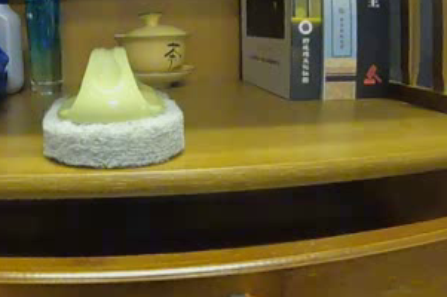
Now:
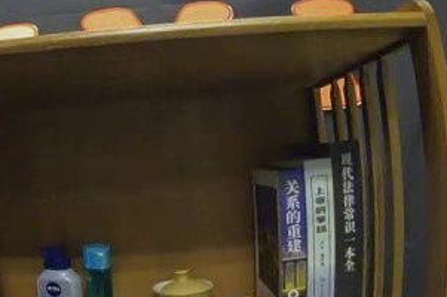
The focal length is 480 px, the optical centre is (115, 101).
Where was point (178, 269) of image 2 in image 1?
[146, 13]
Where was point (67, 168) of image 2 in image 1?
out of view
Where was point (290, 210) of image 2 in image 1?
out of view
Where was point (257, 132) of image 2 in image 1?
out of view
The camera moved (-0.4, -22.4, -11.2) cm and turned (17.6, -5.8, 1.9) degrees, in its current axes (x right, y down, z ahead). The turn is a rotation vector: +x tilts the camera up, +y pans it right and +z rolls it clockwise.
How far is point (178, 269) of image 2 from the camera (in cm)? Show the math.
Same point in image 1: (146, 13)
Lens distortion: too large to triangulate
Depth ≈ 68.9 cm
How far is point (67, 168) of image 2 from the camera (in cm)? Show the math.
Same point in image 1: out of view, so can't triangulate
Depth ≈ 73.1 cm
